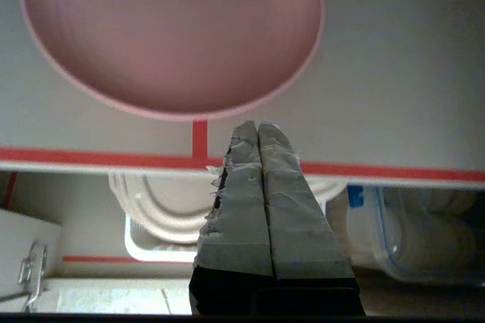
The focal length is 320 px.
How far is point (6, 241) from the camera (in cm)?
37.7
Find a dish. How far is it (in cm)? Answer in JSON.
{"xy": [172, 42], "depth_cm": 21.0}
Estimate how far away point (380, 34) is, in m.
0.25
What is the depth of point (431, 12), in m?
0.26
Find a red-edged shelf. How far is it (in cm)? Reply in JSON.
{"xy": [405, 172], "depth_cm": 22.0}
